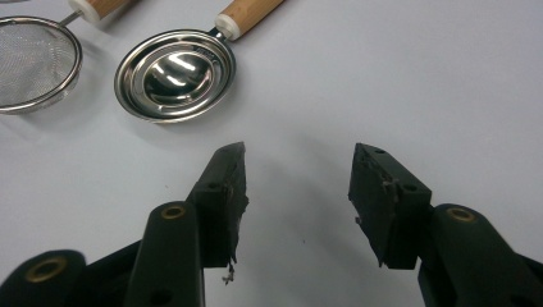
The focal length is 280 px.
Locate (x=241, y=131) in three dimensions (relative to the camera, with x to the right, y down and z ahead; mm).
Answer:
(-18, -13, 168)

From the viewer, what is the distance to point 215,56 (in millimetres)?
178

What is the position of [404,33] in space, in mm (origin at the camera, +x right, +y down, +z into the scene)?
(95, -85, 198)

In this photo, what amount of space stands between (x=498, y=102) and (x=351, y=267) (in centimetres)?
14.1

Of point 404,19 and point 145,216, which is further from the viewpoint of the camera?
point 404,19

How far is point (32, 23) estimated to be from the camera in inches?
6.70

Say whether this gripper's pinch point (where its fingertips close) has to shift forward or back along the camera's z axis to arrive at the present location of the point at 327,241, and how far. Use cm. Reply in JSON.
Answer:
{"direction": "forward", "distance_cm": 3.0}

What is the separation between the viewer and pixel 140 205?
151 mm

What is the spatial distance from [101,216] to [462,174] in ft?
0.657

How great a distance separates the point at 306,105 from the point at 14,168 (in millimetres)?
176

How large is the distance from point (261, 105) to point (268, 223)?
0.238ft

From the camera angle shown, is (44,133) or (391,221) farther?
(44,133)

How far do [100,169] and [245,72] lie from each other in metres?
0.106

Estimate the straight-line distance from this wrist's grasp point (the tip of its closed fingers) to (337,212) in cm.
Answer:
5.1

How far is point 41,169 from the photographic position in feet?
0.524

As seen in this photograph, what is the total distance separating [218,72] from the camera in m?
0.175

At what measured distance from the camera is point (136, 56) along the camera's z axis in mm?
176

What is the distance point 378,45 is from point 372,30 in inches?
0.58

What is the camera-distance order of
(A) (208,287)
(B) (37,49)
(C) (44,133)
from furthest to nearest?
(B) (37,49) > (C) (44,133) > (A) (208,287)

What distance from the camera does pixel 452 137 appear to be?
165 mm

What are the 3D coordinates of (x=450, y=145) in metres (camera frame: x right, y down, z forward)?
(0.106, -0.005, 0.163)

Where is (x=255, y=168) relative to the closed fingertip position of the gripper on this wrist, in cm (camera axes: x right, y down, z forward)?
(-1.8, 0.2, 4.6)

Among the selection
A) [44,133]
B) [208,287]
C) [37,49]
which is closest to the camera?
[208,287]

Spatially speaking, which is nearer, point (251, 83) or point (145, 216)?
point (145, 216)

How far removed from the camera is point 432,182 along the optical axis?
0.154 m

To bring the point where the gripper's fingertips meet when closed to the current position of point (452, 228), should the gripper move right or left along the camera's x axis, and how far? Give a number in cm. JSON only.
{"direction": "right", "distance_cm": 3.2}

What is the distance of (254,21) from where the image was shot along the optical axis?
0.187 m
